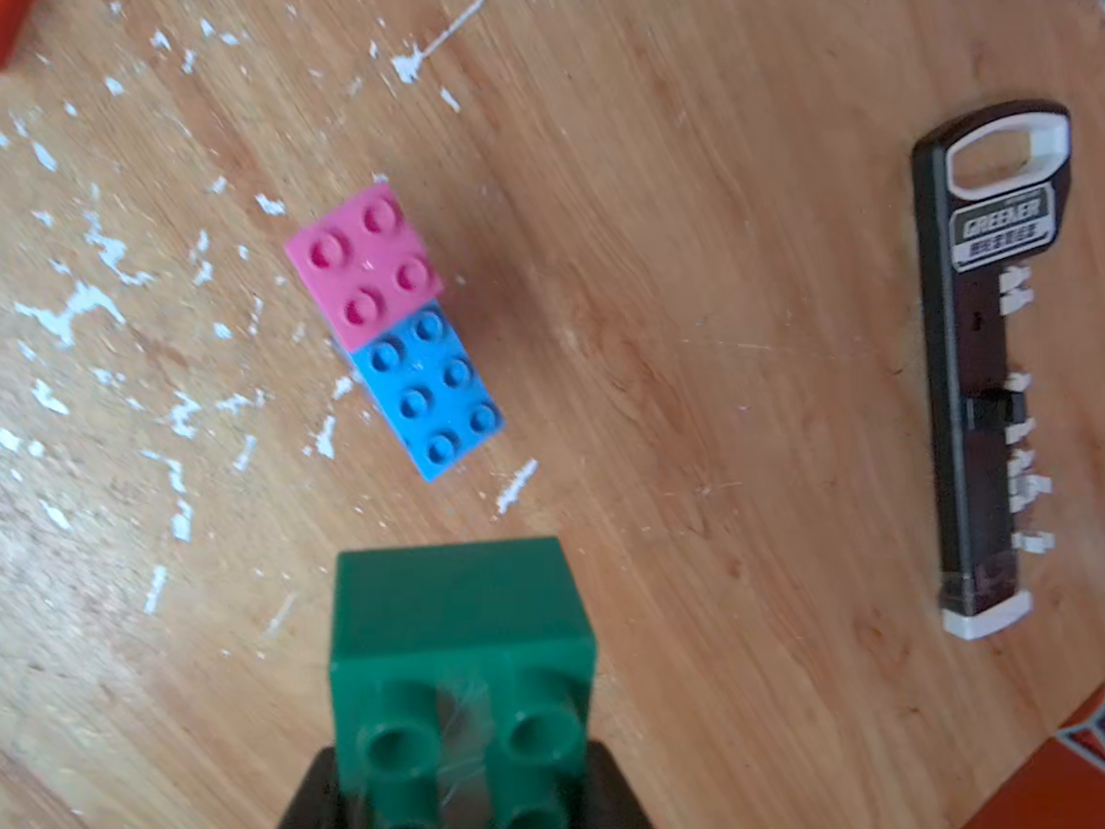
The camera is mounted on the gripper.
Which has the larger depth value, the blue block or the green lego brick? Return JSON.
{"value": "blue block"}
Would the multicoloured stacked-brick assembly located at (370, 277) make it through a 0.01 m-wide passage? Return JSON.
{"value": false}
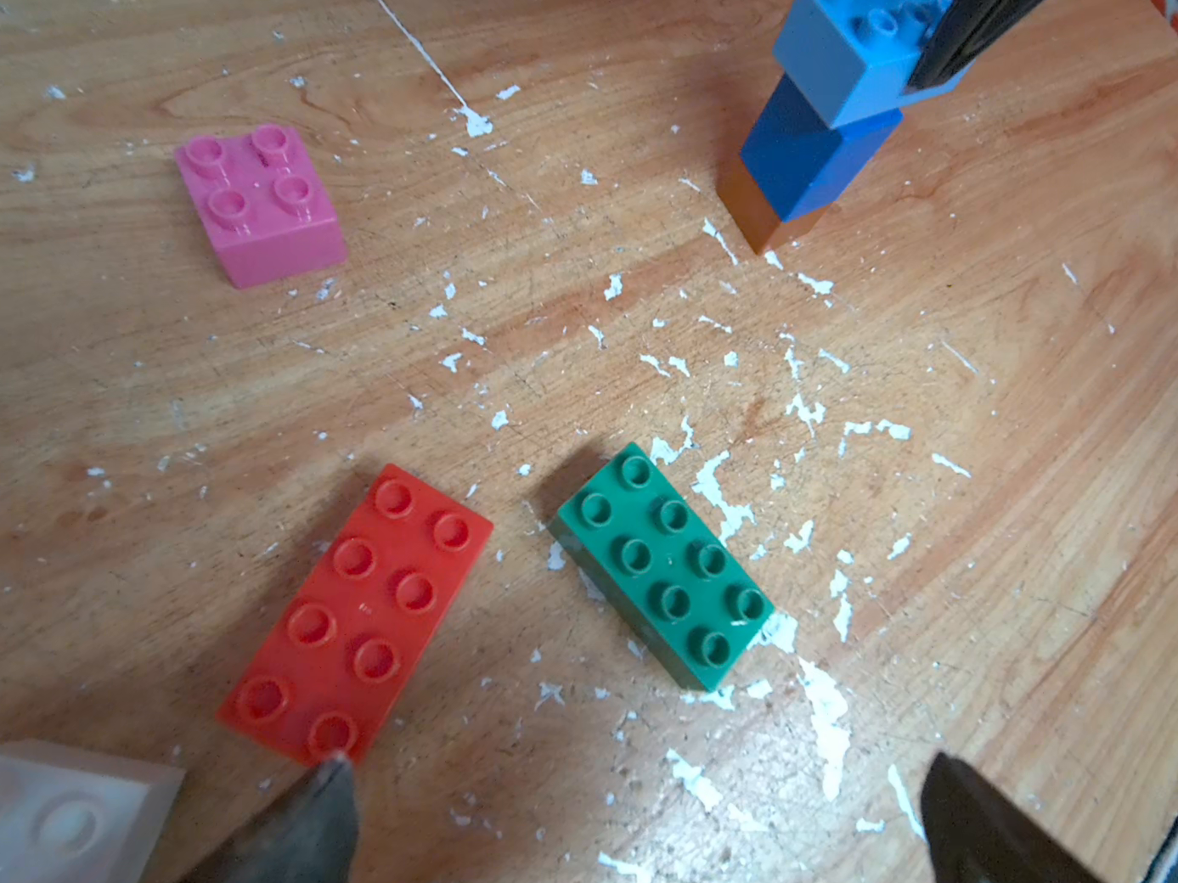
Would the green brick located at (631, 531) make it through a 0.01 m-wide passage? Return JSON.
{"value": false}
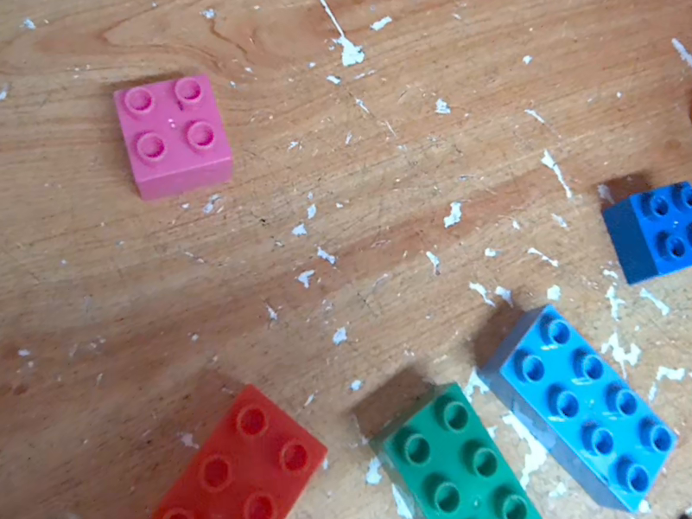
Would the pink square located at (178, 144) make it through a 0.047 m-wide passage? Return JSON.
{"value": true}
